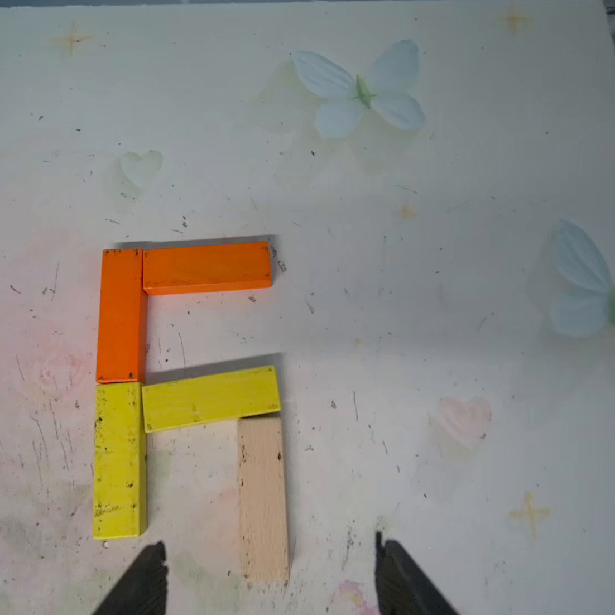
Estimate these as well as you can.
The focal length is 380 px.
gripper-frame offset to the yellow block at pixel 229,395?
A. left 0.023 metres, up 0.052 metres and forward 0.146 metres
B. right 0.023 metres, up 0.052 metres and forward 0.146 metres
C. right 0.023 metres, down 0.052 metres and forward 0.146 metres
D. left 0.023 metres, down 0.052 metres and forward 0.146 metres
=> D
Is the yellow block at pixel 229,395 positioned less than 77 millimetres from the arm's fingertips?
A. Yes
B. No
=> B
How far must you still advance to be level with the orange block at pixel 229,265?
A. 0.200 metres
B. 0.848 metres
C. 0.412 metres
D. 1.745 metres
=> A
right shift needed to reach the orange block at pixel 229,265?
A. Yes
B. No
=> B
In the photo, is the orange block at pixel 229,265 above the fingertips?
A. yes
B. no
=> A
